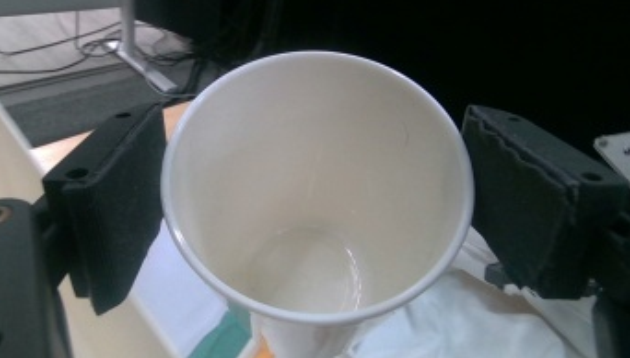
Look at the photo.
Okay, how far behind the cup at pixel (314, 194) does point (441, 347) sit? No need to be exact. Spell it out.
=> twenty centimetres
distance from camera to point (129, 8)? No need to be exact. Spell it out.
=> one hundred sixty-nine centimetres
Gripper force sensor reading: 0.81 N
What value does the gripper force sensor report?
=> The gripper force sensor reports 0.81 N.
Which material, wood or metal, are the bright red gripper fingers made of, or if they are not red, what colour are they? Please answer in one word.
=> Black
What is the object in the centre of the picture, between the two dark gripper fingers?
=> A white cup
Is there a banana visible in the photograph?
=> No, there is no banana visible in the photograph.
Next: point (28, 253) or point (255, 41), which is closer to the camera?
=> point (28, 253)
